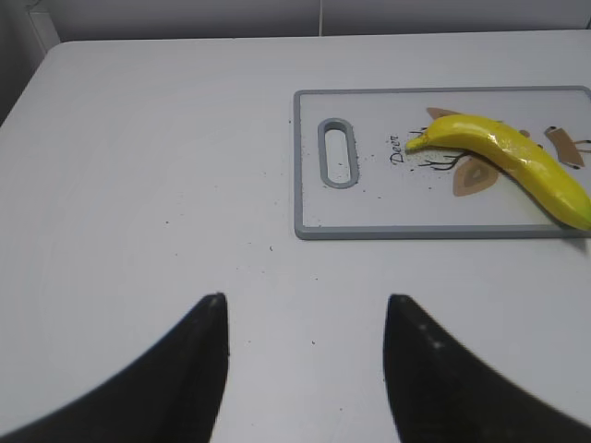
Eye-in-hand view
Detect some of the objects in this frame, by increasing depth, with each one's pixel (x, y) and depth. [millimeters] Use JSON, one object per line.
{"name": "yellow banana", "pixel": [515, 153], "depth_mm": 447}
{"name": "white cutting board", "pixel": [394, 195], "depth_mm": 451}

